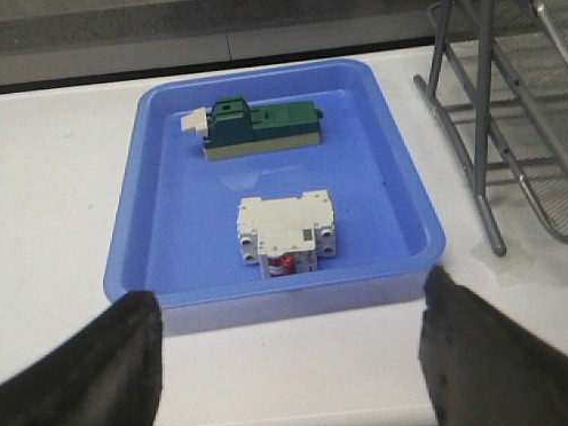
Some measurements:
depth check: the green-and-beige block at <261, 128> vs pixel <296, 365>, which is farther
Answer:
the green-and-beige block at <261, 128>
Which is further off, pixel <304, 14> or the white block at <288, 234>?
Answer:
pixel <304, 14>
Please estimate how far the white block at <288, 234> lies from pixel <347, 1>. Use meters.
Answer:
0.341 metres
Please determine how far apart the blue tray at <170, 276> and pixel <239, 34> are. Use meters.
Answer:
0.338 metres
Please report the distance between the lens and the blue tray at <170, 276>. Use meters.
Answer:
0.456 metres
